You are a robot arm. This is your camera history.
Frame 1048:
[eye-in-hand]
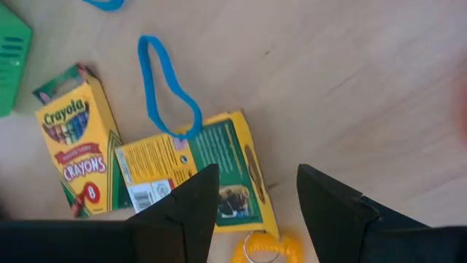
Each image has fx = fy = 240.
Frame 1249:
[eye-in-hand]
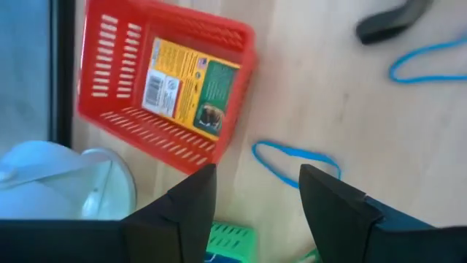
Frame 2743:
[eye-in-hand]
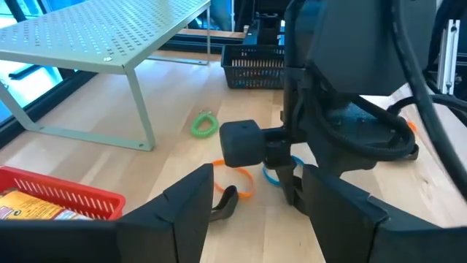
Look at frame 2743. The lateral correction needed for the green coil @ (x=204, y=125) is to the left.
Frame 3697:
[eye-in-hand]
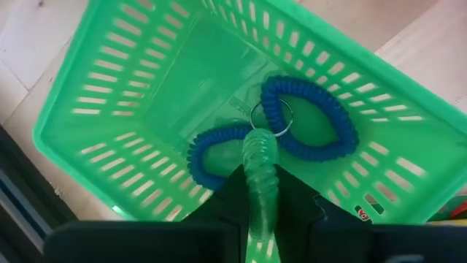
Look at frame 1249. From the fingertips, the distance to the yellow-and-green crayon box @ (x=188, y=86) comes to 138 millimetres.
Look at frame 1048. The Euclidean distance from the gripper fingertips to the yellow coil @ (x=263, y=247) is 64 millimetres.
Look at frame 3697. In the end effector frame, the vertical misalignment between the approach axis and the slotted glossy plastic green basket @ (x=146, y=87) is 32 millimetres up.
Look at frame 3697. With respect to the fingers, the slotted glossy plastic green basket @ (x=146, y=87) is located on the left.
